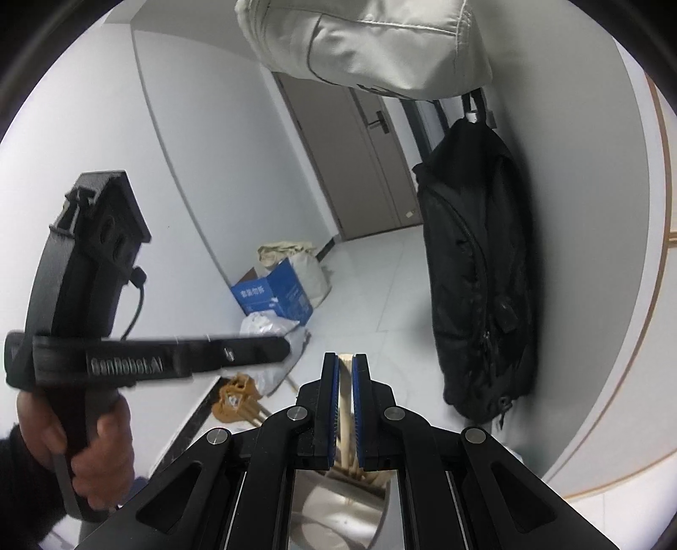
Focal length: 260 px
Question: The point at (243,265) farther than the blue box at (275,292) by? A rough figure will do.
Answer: 20 cm, approximately.

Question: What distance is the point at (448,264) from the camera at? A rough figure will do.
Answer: It's about 25 cm away.

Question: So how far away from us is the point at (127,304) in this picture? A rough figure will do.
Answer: Depth: 81 cm.

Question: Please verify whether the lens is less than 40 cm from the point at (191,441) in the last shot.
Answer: no

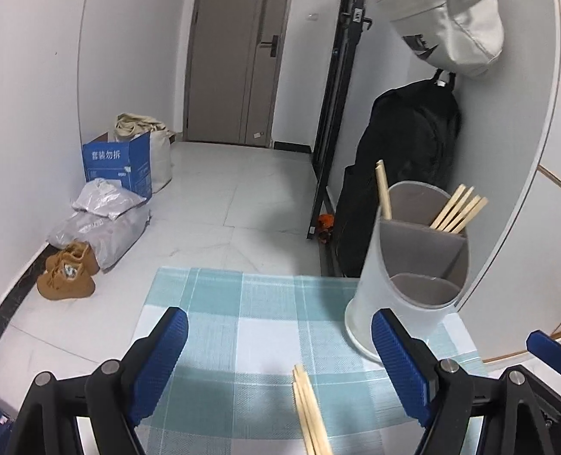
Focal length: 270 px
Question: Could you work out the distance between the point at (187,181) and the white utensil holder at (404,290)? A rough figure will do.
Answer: approx 159 cm

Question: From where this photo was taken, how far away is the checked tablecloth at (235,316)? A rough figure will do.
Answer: Roughly 30 cm from the viewpoint.

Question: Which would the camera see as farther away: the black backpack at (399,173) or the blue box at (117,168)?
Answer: The blue box sits farther back.

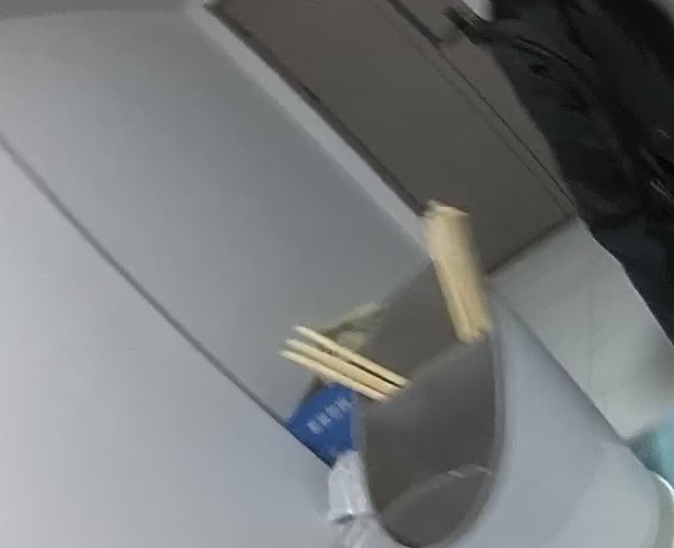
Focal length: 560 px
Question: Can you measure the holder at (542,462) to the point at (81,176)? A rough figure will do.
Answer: roughly 177 cm

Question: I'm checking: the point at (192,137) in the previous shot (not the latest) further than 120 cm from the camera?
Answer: yes

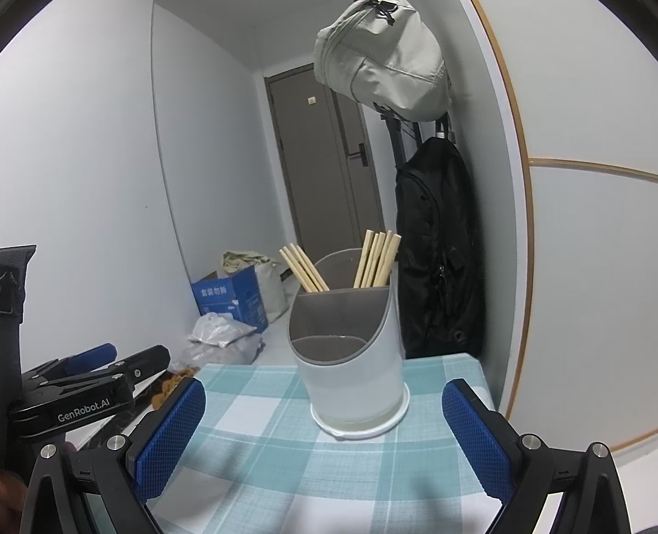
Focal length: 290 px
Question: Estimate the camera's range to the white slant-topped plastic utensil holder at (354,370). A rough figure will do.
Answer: The white slant-topped plastic utensil holder at (354,370) sits about 23 cm away.

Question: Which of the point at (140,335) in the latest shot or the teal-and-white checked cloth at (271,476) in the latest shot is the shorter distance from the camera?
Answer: The teal-and-white checked cloth at (271,476) in the latest shot, by the look of it.

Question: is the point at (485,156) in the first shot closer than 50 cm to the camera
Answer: yes

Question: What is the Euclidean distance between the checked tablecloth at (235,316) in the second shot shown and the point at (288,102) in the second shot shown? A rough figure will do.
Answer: Estimated: 231 cm.

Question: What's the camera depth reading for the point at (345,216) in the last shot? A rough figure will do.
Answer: I'd estimate 261 cm.

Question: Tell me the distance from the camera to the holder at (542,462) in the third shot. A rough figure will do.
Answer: The depth is 19 cm.

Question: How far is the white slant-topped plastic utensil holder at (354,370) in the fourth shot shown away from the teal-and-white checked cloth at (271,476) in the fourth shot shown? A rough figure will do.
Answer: Just about 14 cm.

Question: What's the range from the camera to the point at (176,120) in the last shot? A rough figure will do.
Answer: The point at (176,120) in the last shot sits about 138 cm away.

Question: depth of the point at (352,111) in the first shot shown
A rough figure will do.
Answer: 188 cm, roughly.

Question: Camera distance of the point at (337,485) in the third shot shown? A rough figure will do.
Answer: The camera is 141 cm from the point at (337,485) in the third shot shown.

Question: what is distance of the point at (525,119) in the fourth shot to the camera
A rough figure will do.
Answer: Approximately 23 cm.

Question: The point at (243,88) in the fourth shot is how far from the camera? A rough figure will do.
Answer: The point at (243,88) in the fourth shot sits about 215 cm away.

